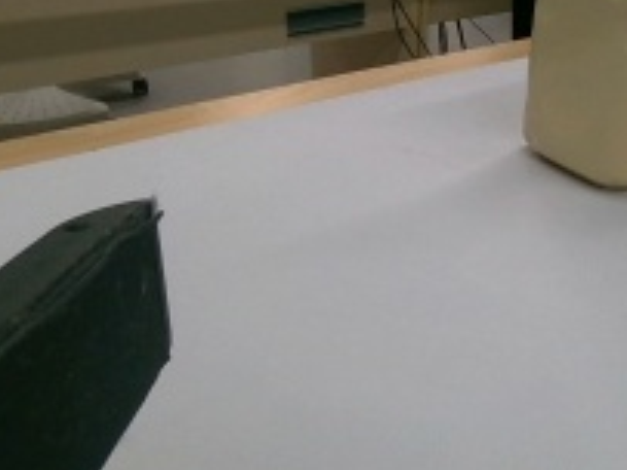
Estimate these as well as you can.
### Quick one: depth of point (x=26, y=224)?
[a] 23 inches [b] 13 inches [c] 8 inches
b

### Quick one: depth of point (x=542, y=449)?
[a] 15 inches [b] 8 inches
b

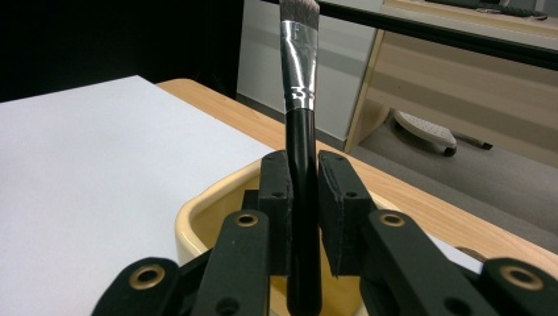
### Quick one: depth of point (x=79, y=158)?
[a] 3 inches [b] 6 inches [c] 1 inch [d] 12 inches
d

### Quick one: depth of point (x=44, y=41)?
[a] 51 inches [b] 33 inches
b

